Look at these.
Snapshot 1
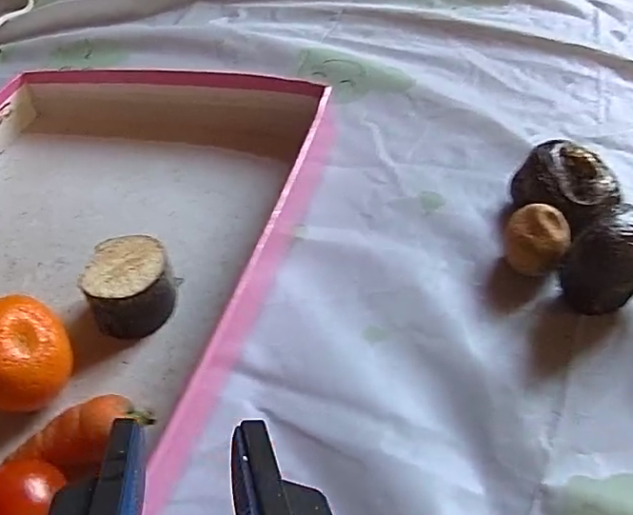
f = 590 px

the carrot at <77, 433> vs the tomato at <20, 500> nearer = tomato
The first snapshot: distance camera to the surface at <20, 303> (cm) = 18
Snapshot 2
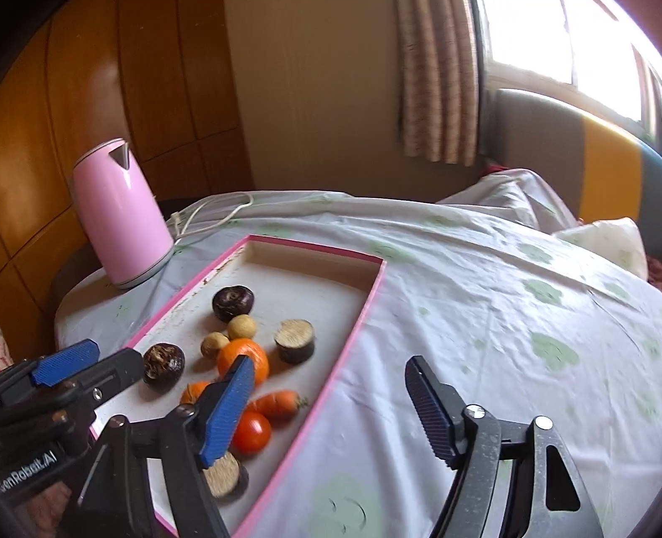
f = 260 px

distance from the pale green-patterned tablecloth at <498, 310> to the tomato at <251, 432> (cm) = 26
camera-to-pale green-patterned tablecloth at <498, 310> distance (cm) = 23
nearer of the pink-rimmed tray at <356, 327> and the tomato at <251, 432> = tomato
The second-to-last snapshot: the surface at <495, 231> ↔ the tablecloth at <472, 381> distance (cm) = 7
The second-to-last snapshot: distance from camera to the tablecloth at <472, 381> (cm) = 19
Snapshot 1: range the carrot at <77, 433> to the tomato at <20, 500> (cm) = 3
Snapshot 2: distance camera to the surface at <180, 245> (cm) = 43
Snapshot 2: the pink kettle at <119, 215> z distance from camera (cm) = 29
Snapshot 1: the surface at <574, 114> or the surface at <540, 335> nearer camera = surface at <540, 335>
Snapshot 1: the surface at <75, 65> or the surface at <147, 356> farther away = surface at <75, 65>
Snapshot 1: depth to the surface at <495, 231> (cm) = 23
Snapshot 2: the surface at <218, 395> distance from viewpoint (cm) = 8
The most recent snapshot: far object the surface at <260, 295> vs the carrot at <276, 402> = surface at <260, 295>
